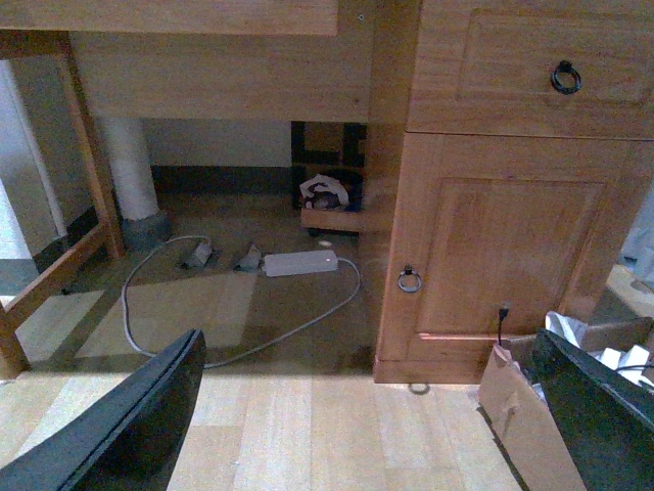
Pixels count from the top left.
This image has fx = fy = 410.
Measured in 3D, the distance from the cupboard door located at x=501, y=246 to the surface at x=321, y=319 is 474 millimeters.
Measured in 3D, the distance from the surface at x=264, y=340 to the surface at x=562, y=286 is 627 millimeters.
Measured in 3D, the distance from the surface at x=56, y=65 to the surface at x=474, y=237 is 1061 millimeters.
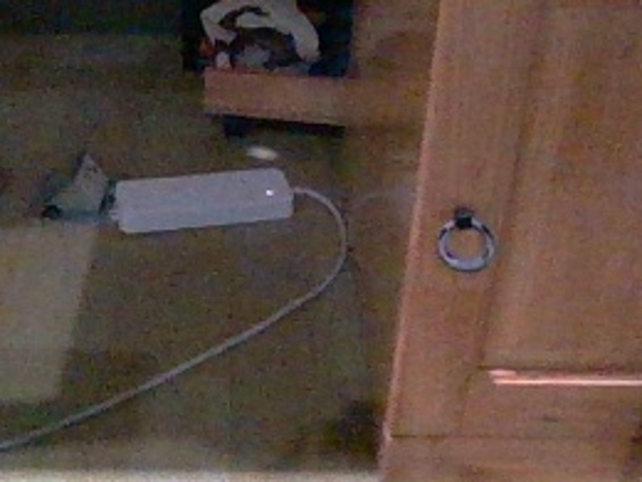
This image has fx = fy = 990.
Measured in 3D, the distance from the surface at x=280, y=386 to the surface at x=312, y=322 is 99 millimeters.
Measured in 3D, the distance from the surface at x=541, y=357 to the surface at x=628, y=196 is 152 millimeters.
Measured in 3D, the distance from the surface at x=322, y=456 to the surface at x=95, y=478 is 198 millimeters.
